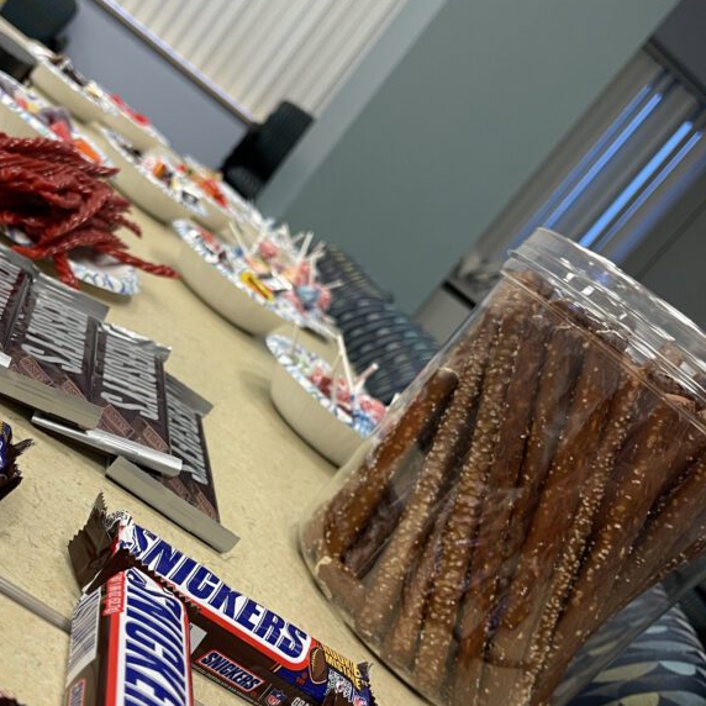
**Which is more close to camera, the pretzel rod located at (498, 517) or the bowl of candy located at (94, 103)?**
pretzel rod

